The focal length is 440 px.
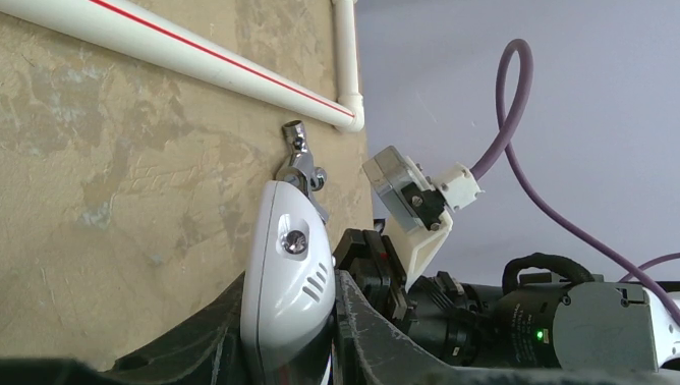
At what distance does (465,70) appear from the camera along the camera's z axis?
28.69 inches

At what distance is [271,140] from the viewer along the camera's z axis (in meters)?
0.39

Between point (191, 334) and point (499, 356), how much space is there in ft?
0.72

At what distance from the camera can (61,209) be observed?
0.19 metres

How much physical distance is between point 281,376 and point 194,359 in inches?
1.28

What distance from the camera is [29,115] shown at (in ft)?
0.58

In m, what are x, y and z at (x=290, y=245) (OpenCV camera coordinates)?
(-0.012, 0.012, 0.101)

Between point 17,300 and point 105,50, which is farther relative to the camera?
point 105,50

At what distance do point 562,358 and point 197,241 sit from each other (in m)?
0.22

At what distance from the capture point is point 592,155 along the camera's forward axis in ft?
2.28

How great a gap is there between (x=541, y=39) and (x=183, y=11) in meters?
0.59

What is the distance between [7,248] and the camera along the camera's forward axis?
0.17m

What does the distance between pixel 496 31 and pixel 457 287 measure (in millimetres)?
555

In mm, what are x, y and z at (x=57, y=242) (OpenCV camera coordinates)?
(-125, 22, 186)

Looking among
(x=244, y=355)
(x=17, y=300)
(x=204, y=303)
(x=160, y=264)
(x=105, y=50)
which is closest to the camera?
(x=244, y=355)

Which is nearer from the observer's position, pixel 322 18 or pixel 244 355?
pixel 244 355

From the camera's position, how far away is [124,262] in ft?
0.73

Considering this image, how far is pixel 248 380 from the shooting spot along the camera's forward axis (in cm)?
10.2

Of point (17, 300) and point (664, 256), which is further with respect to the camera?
point (664, 256)

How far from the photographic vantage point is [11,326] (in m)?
0.16

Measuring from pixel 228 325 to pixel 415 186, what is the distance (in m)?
0.16

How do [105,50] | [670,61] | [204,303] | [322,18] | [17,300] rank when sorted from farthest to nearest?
[670,61] > [322,18] > [204,303] > [105,50] > [17,300]

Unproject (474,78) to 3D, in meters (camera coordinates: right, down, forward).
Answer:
(0.219, -0.185, 0.726)
